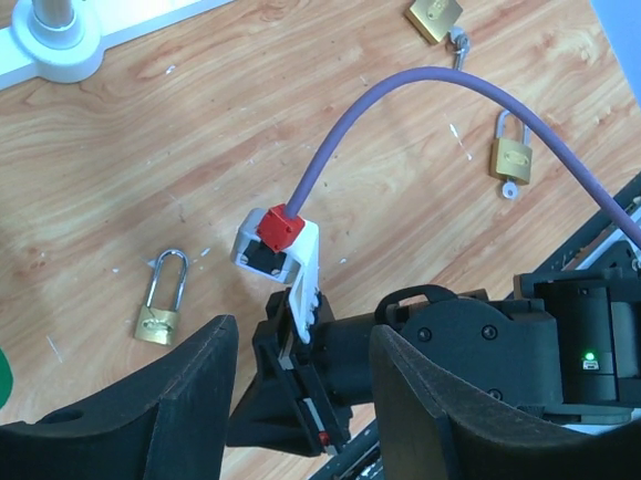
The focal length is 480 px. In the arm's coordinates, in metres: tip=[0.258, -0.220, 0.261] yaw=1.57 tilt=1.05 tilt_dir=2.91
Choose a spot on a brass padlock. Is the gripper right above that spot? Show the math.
Brass padlock: at (158, 304)
Going straight down, the gripper lands at: (185, 328)
Offset right in the picture: about -0.021 m
Offset up in the picture: about 0.018 m
Picture right, in the arm's axes = (cos(yaw), sin(yaw)) = (cos(1.57), sin(1.57)) = (0.001, 1.000)
Picture up, in the arm's axes = (-sin(yaw), cos(yaw)) = (-1.000, 0.001)
Move = offset right * picture right + offset up * picture up = -0.021 * (0.001, 1.000) + 0.018 * (-1.000, 0.001) = (-0.018, -0.021) m
Target = tip + move = (0.258, -0.220) + (-0.018, -0.021) = (0.240, -0.241) m
Length of the move = sqrt((-0.018)^2 + (-0.021)^2) = 0.028 m
Lined up (within 0.02 m)? 0.028 >= 0.02, so no
